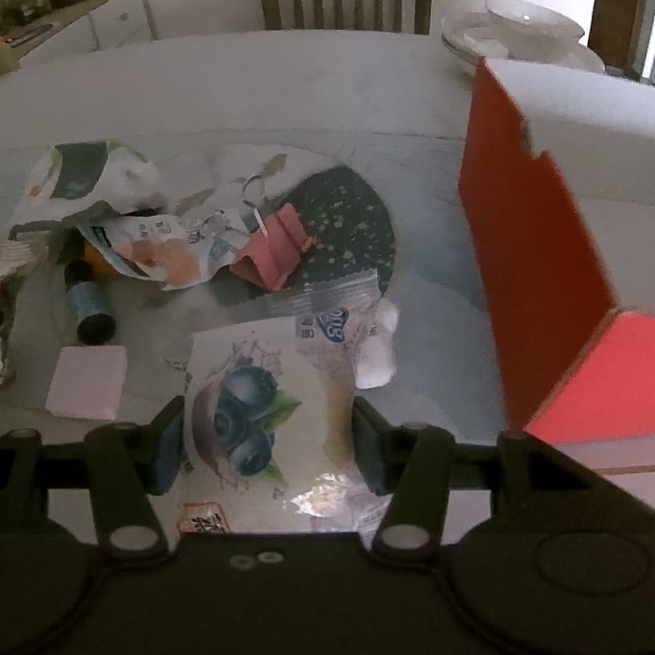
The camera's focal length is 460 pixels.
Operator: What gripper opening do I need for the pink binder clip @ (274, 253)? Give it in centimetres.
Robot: about 3.3 cm
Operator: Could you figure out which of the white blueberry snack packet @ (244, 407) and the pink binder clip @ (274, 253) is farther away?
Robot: the pink binder clip
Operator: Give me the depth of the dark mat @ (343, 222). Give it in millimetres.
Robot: about 311 mm
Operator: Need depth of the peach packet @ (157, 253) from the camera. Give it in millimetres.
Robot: about 281 mm
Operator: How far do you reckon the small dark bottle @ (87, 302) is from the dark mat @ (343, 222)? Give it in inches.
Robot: about 6.9 in
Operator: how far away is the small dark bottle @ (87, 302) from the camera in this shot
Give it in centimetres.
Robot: about 26.0 cm
